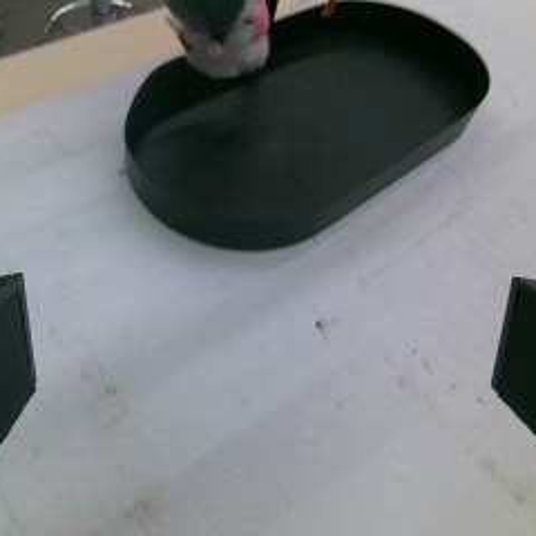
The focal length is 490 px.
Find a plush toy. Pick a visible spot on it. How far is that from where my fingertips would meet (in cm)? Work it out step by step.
Where the fingertips would meet: at (258, 295), depth ≈ 11.2 cm
Plush toy: at (222, 27), depth ≈ 27.2 cm
Forward = object depth − fingertip depth = 27.2 − 11.2 = 16.0 cm
Right of the fingertips ≈ -0.5 cm
Down from the fingertips ≈ -14.2 cm
Straight-line distance = √(forward² + right² + down²) = √(16.0² + (-0.5)² + (-14.2)²) = 21.4 cm
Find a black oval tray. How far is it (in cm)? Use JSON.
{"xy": [262, 150], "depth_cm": 32.9}
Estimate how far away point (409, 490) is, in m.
0.216
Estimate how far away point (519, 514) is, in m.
0.215
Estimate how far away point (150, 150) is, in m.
0.317
